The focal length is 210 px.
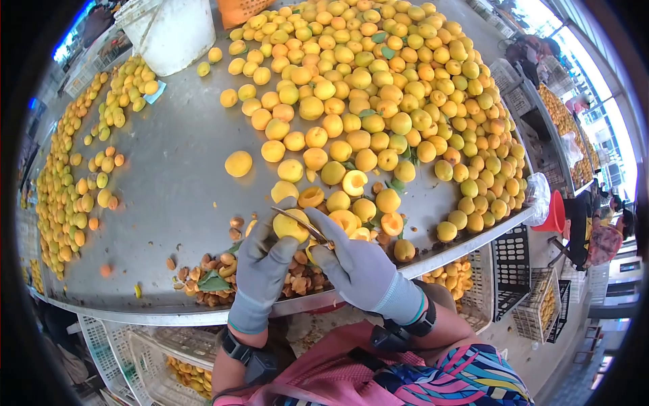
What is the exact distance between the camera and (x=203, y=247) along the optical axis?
13.52 inches

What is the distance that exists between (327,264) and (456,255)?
11.75 inches

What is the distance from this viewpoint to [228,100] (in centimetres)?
37.2

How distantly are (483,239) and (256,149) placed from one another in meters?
0.538

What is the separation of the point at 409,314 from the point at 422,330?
4.9 centimetres

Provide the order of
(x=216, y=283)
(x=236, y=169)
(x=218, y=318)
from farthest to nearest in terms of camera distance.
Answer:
(x=236, y=169) > (x=216, y=283) > (x=218, y=318)

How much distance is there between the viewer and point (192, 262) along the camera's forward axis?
331mm

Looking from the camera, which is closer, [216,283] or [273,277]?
[273,277]

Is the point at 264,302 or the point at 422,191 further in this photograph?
the point at 422,191

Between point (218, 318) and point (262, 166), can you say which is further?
point (262, 166)

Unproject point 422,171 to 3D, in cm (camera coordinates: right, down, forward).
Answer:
(20.5, -9.0, 44.5)

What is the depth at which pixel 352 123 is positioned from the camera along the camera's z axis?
1.299 ft

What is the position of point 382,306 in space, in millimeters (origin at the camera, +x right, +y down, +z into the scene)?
(55, 107, 211)

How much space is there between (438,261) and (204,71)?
71.1cm

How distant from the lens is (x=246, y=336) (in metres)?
0.223

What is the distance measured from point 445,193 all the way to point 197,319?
0.588 metres

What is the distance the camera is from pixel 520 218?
0.426 meters

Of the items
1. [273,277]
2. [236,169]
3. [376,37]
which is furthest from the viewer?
[376,37]

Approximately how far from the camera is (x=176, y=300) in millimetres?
311

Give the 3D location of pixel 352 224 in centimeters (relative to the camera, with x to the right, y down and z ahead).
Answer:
(3.1, 2.4, 34.2)

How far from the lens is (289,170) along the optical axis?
0.357 metres

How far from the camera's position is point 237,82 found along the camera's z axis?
409 millimetres

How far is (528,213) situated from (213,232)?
2.774 feet
